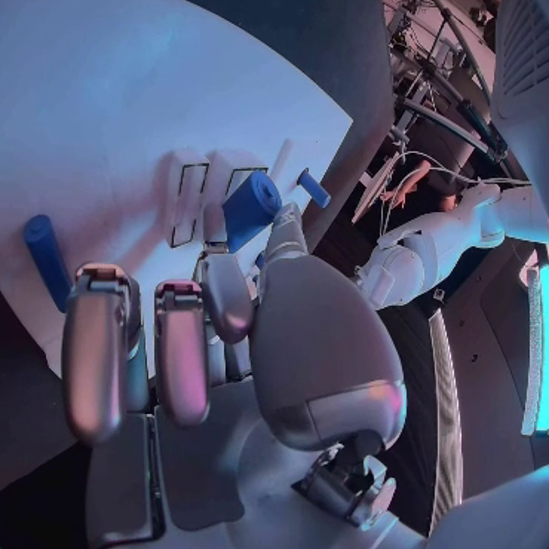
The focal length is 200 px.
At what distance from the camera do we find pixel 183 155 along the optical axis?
100mm

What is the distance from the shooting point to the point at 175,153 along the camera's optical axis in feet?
0.325

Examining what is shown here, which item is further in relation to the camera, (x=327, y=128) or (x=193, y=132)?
(x=327, y=128)

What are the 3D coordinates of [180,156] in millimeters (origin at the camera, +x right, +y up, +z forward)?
(-53, 54, 98)

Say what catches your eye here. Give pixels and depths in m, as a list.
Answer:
- board (98,86): 0.047 m

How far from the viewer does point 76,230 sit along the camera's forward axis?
74 millimetres

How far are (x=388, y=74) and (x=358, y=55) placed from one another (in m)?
0.165

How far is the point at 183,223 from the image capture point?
12.6 centimetres

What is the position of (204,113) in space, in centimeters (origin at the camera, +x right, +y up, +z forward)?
(-4.0, 7.6, 9.8)

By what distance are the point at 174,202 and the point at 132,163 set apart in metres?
0.032

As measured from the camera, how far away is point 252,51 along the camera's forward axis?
91mm

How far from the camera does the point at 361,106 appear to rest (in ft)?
0.870

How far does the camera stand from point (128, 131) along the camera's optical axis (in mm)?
70

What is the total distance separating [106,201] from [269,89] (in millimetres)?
123

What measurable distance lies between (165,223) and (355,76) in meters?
0.259

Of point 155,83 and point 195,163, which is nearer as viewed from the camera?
point 155,83

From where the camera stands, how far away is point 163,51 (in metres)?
0.059
